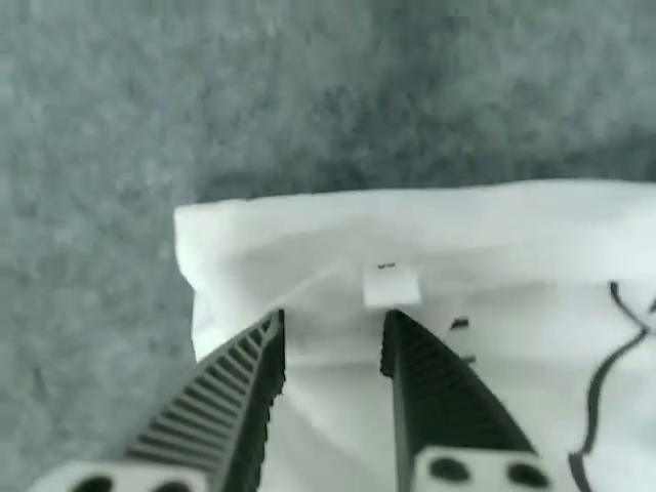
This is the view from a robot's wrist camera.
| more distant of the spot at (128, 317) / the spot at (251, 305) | spot at (128, 317) |
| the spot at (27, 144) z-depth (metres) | 0.15 |
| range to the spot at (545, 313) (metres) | 0.13 |
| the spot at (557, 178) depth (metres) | 0.14 |
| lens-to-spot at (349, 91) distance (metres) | 0.14 |
